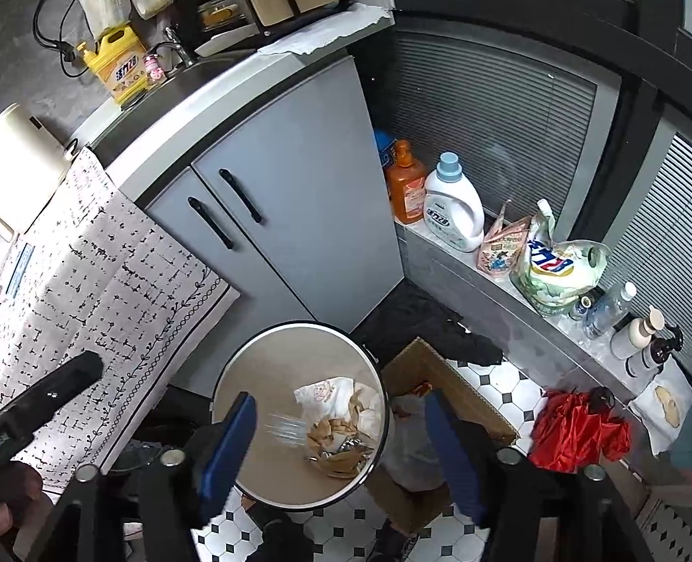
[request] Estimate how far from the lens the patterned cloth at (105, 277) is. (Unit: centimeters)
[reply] ~34.8 centimetres.
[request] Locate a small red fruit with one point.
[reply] I can't see the small red fruit here.
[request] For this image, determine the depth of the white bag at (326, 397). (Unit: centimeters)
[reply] ~55.3 centimetres.
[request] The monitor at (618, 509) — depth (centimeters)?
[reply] I don't see the monitor anywhere in the frame.
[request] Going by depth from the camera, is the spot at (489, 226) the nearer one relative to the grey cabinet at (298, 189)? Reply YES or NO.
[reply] NO.
